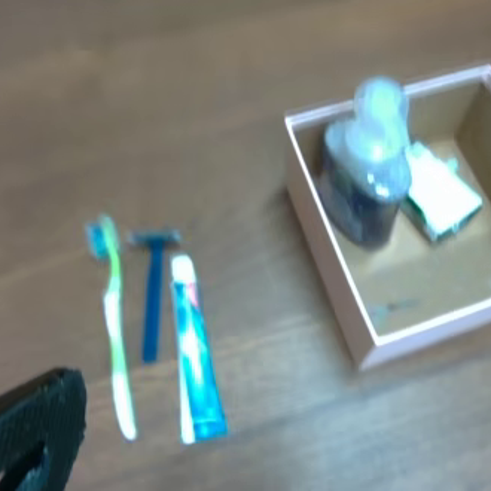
Suppose a robot drags the bottle at 365,173 a little to the left. Relative to the image, is that away from the centre or toward the centre?
1. away from the centre 2. toward the centre
Answer: 2
Dragging the mouse pointer from the toothpaste tube at 203,426 to the bottle at 365,173 in this image, which way would it move, right or left?
1. left 2. right
Answer: 2
